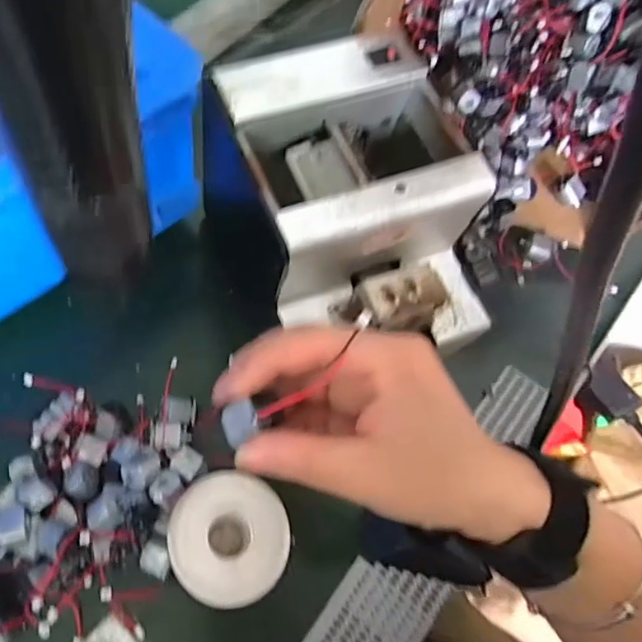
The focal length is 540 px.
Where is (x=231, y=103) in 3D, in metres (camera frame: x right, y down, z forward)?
(-0.049, -0.118, 0.286)

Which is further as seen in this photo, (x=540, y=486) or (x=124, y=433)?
(x=124, y=433)

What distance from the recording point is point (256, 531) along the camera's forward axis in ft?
0.936

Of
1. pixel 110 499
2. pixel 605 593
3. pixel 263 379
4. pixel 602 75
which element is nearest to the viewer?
pixel 263 379

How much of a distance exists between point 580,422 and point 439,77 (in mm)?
484

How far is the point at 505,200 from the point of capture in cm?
45.8

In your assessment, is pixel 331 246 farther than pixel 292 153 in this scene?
No

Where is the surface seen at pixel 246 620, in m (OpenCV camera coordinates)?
(-0.075, 0.294, 0.524)

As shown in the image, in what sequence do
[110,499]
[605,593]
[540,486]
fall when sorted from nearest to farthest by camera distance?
[540,486]
[605,593]
[110,499]

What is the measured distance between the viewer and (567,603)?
265mm

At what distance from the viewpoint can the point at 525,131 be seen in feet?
1.666

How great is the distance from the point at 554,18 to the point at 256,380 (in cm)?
43.3

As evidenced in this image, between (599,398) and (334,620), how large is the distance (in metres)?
0.671

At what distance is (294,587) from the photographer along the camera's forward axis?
54.0 centimetres

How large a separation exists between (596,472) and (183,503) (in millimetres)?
768

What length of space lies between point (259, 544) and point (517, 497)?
0.133 m

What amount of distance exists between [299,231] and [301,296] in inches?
2.66

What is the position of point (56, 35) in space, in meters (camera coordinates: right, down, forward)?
(-0.050, -0.054, 0.094)

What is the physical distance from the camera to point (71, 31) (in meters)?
0.096

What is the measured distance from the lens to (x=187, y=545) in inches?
10.86

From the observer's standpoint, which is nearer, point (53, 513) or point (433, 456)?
point (433, 456)

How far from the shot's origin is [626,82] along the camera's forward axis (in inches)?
17.15

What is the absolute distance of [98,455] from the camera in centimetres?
32.6
